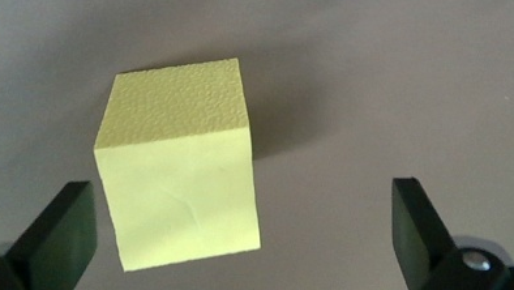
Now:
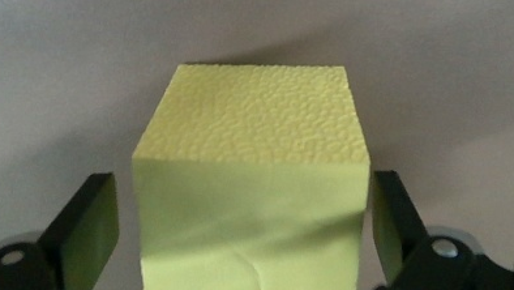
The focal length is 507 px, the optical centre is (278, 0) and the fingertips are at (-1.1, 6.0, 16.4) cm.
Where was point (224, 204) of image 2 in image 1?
[161, 168]
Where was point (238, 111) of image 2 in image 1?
[162, 104]
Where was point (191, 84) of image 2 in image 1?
[127, 89]
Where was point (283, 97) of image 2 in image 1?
[194, 89]
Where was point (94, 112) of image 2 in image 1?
[57, 120]
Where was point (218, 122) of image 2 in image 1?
[149, 114]
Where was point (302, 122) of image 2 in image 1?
[206, 105]
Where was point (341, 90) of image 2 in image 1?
[234, 77]
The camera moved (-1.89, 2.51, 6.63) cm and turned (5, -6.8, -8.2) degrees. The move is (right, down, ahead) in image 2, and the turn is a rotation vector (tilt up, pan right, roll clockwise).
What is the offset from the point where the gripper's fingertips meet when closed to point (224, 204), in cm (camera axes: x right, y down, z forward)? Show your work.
In image 1: (161, 168)
Lens distortion: small
With the camera's turn undone = (161, 168) rotated by (-5, 6.8, 8.2) degrees = (194, 199)
Parallax in x = 194 - 224 = -30 px
Pixels from centre = 194 - 278 = -84 px
Depth = (focal length * move right - pixels from centre * move ahead) / parallax = (507 * (-1.89) - (-84) * 6.63) / (-30) = (-958.23 - (-556.92)) / (-30) = -401.31 / (-30) = 13.4 cm
Right of the camera = (x - centre x) * depth / focal length = (224 - 278) * 13.4 / 507 = -1.4 cm
Down from the camera = (y - centre y) * depth / focal length = (204 - 0) * 13.4 / 507 = 5.4 cm
From the fingertips = (right, down, depth) - fingertips = (-1.4, 5.4, 13.4) - (-1.1, 6.0, 16.4) = (-0.3, -0.6, -3.0) cm
Would the fingertips close on that exact spot? maybe
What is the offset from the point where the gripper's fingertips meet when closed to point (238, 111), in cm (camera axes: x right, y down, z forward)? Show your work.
In image 1: (162, 104)
Lens distortion: small
With the camera's turn undone = (162, 104) rotated by (-5, 6.8, 8.2) degrees = (205, 135)
Parallax in x = 205 - 238 = -33 px
Pixels from centre = 205 - 278 = -73 px
Depth = (focal length * move right - pixels from centre * move ahead) / parallax = (507 * (-1.89) - (-73) * 6.63) / (-33) = (-958.23 - (-483.99)) / (-33) = -474.24 / (-33) = 14.4 cm
Right of the camera = (x - centre x) * depth / focal length = (238 - 278) * 14.4 / 507 = -1.1 cm
Down from the camera = (y - centre y) * depth / focal length = (111 - 0) * 14.4 / 507 = 3.2 cm
From the fingertips = (right, down, depth) - fingertips = (-1.1, 3.2, 14.4) - (-1.1, 6.0, 16.4) = (0.0, -2.8, -2.0) cm
Would the fingertips close on that exact spot? no
